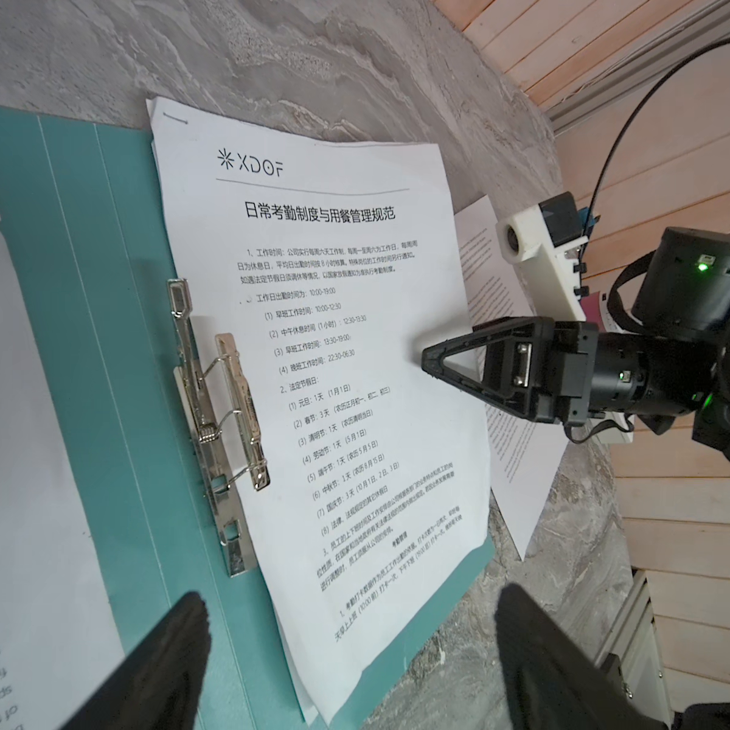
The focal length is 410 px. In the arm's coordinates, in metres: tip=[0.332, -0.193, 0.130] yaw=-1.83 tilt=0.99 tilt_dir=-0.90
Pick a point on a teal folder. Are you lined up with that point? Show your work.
Teal folder: pixel (73, 173)
Where the gripper would land if lowered vertically: (164, 560)
Gap right in the image: about -0.057 m
Gap up in the image: about 0.148 m
Image right, in the arm's axes = (cos(yaw), sin(yaw)) = (cos(-1.83), sin(-1.83)) = (-0.256, -0.967)
Image up, in the arm's axes = (-sin(yaw), cos(yaw)) = (0.967, -0.256)
Move = gap right * image right + gap up * image up = -0.057 * (-0.256, -0.967) + 0.148 * (0.967, -0.256) = (0.158, 0.017) m
New position = tip + move = (0.332, -0.193) + (0.158, 0.017) = (0.490, -0.176) m
Length of the move = sqrt(0.158^2 + 0.017^2) = 0.159 m
Lined up (within 0.02 m)? 0.159 >= 0.02, so no
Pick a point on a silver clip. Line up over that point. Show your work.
Silver clip: pixel (219, 477)
Where the gripper would land if lowered vertically: (164, 560)
Gap right in the image: about 0.019 m
Gap up in the image: about 0.032 m
Image right, in the arm's axes = (cos(yaw), sin(yaw)) = (cos(-1.83), sin(-1.83)) = (-0.256, -0.967)
Image up, in the arm's axes = (-sin(yaw), cos(yaw)) = (0.967, -0.256)
Move = gap right * image right + gap up * image up = 0.019 * (-0.256, -0.967) + 0.032 * (0.967, -0.256) = (0.026, -0.027) m
New position = tip + move = (0.332, -0.193) + (0.026, -0.027) = (0.358, -0.220) m
Length of the move = sqrt(0.026^2 + (-0.027)^2) = 0.037 m
Already lined up (within 0.02 m)? 0.037 >= 0.02, so no
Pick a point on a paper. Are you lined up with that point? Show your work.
Paper: pixel (312, 241)
Where the gripper would land if lowered vertically: (164, 560)
Gap right in the image: about 0.069 m
Gap up in the image: about 0.170 m
Image right, in the arm's axes = (cos(yaw), sin(yaw)) = (cos(-1.83), sin(-1.83)) = (-0.256, -0.967)
Image up, in the arm's axes = (-sin(yaw), cos(yaw)) = (0.967, -0.256)
Move = gap right * image right + gap up * image up = 0.069 * (-0.256, -0.967) + 0.170 * (0.967, -0.256) = (0.147, -0.110) m
New position = tip + move = (0.332, -0.193) + (0.147, -0.110) = (0.479, -0.303) m
Length of the move = sqrt(0.147^2 + (-0.110)^2) = 0.184 m
Lined up (within 0.02 m)? 0.184 >= 0.02, so no
